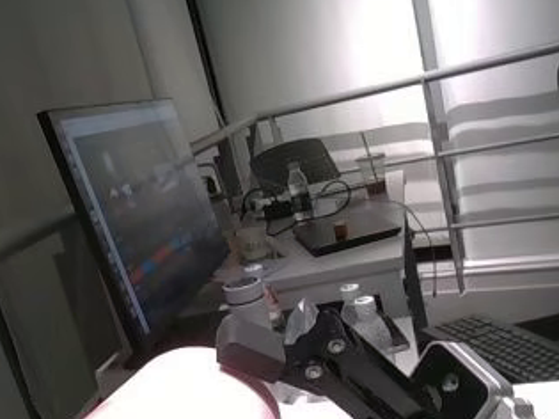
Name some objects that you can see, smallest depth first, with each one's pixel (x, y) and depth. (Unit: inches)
1. clear plastic bottle: [370, 325], 42.4 in
2. black computer monitor: [133, 180], 45.4 in
3. black laptop: [316, 237], 68.3 in
4. clear plastic bottle: [300, 197], 82.4 in
5. black office chair: [270, 167], 117.9 in

